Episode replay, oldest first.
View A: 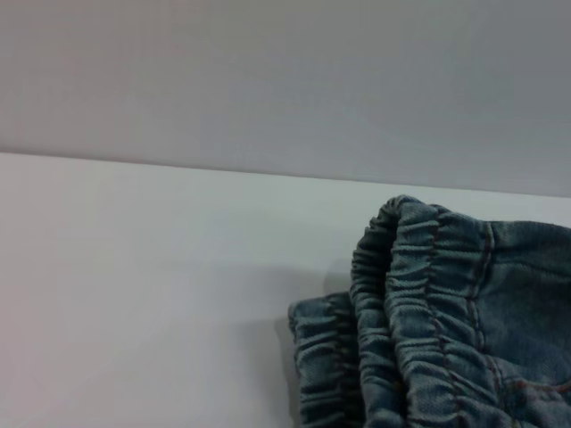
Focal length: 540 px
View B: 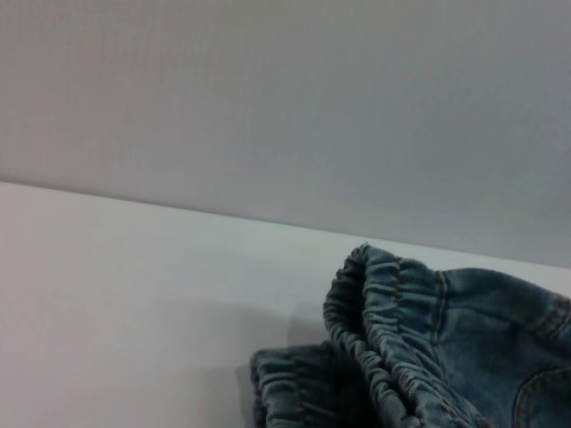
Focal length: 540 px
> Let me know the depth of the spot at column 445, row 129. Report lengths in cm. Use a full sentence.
The spot at column 445, row 129 sits 33.6 centimetres from the camera.
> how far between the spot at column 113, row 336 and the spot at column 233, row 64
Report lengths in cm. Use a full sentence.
The Euclidean distance from the spot at column 113, row 336 to the spot at column 233, row 64 measures 15.1 centimetres.
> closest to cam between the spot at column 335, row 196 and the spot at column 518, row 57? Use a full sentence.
Between the spot at column 335, row 196 and the spot at column 518, row 57, the one closer to the camera is the spot at column 518, row 57.
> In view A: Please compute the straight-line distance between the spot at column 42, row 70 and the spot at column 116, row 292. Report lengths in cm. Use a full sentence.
The spot at column 116, row 292 lies at a distance from the spot at column 42, row 70 of about 11.8 centimetres.
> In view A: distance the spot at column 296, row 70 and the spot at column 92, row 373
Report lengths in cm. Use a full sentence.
The actual distance between the spot at column 296, row 70 and the spot at column 92, row 373 is close to 17.8 centimetres.
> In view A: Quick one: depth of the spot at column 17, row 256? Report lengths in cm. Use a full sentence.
The distance between the lens and the spot at column 17, row 256 is 24.9 centimetres.
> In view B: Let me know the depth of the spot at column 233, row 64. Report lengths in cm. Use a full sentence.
The distance between the lens and the spot at column 233, row 64 is 28.9 centimetres.
